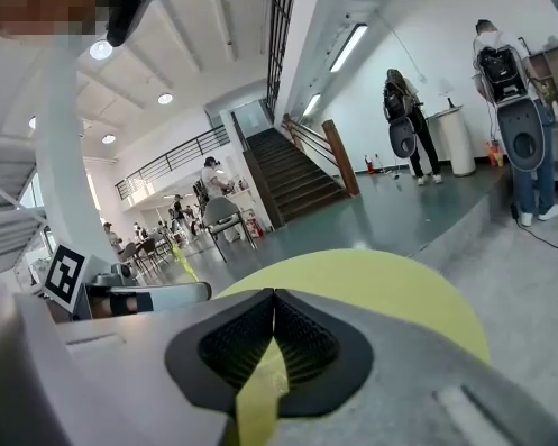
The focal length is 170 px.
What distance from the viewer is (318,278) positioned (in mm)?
423

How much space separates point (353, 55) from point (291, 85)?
52.90 inches

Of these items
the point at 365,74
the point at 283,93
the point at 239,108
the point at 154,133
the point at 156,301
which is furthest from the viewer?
the point at 239,108

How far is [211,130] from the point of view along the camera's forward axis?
18.930ft

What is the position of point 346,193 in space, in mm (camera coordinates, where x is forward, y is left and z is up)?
(2654, -1107, 468)

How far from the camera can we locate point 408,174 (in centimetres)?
227.7

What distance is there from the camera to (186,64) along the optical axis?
4207mm

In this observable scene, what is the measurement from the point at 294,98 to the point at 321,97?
1.247 meters

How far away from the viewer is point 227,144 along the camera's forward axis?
19.039ft

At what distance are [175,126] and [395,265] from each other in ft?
26.047

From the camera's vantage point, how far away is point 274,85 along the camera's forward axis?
3895 millimetres

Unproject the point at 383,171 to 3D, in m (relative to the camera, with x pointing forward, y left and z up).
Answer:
(3.189, -2.233, 1.065)

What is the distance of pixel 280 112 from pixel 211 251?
397.6cm

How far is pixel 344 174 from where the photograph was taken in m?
2.486

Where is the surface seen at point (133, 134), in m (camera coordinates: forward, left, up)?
(5.288, 6.218, 3.613)

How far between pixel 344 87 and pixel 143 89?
6912 mm

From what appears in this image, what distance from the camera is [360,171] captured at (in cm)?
405.5

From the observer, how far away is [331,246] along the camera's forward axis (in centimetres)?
144.4

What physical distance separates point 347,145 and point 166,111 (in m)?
6.943

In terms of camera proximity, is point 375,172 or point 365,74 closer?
point 365,74

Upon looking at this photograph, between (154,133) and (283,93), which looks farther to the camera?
(154,133)

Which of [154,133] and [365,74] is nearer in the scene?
[365,74]

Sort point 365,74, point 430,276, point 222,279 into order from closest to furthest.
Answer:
point 430,276 < point 222,279 < point 365,74
